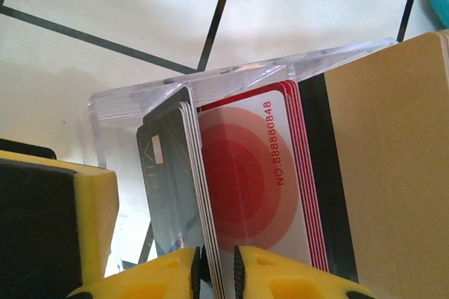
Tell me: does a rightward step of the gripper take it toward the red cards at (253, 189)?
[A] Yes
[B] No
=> [A]
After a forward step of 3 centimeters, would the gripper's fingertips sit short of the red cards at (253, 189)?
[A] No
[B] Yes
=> [A]
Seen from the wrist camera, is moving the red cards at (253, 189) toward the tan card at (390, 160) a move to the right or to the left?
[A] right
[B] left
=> [A]
